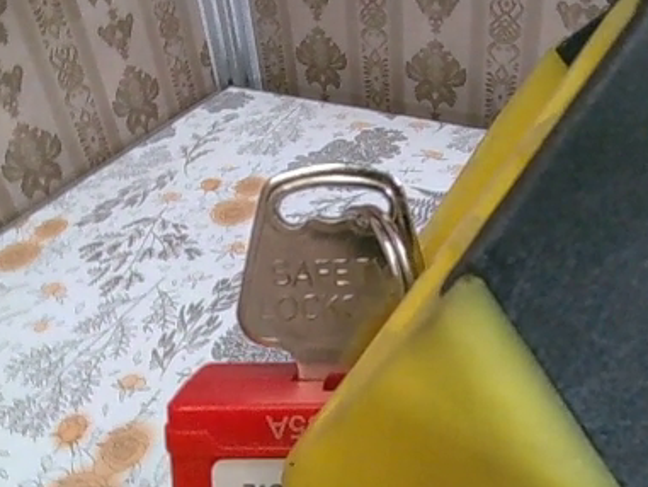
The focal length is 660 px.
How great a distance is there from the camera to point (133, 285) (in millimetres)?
495

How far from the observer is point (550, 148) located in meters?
0.04

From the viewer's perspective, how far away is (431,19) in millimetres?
668

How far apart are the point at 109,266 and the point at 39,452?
17.7 cm

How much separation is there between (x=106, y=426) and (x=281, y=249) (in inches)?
13.50

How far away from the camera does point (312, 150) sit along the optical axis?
25.21 inches

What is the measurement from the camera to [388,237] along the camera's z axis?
0.09m

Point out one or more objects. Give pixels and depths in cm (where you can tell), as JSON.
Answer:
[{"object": "red plastic safety padlock", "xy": [218, 441], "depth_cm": 7.3}, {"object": "wire key ring", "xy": [405, 242]}, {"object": "flat silver key", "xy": [308, 278], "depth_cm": 8.4}]

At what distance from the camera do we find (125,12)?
2.261 feet

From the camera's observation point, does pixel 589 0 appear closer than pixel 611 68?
No

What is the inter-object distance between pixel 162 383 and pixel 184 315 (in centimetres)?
6.3

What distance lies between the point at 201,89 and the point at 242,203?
28.9 centimetres

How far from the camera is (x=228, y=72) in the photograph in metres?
0.82

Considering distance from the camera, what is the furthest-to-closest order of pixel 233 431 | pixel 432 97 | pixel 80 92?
pixel 432 97, pixel 80 92, pixel 233 431

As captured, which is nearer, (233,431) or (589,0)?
(233,431)

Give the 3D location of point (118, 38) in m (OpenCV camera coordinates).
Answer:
(-0.210, -0.208, 0.688)

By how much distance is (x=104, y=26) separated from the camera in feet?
2.20

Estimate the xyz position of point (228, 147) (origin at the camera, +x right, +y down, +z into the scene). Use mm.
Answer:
(-94, -94, 664)
